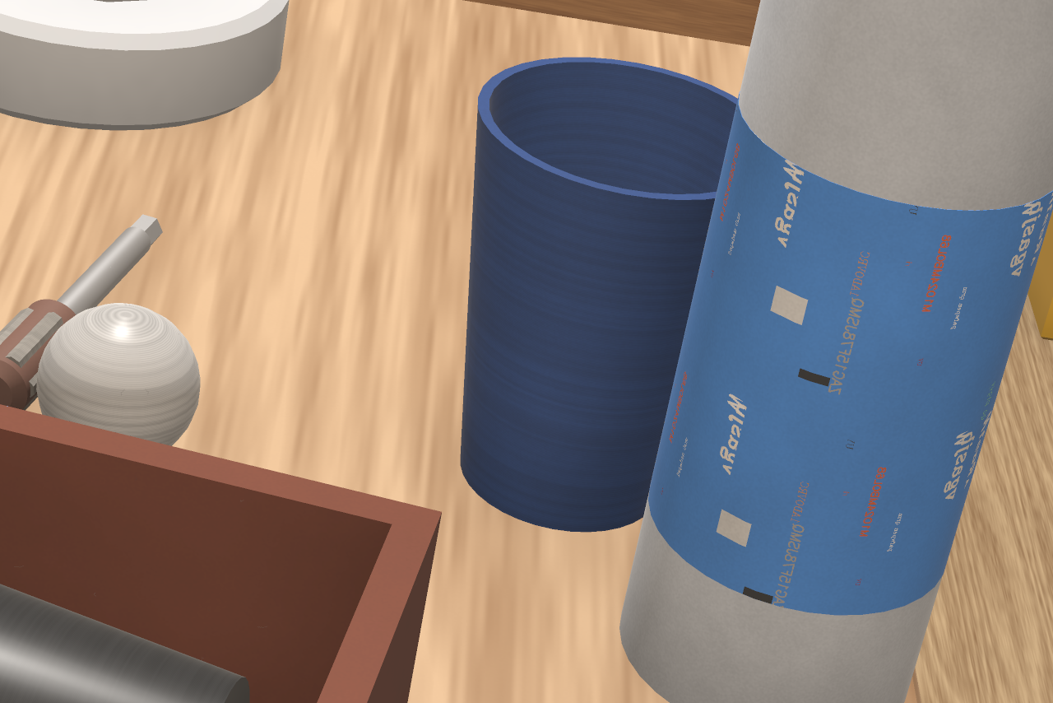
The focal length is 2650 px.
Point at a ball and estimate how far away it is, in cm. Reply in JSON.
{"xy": [121, 374], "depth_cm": 68.0}
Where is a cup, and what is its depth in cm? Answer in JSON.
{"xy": [582, 281], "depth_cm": 66.7}
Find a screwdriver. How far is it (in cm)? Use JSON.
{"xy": [52, 315], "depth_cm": 72.9}
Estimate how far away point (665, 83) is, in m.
0.72
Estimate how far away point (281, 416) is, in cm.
74.0
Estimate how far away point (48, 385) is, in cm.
68.7
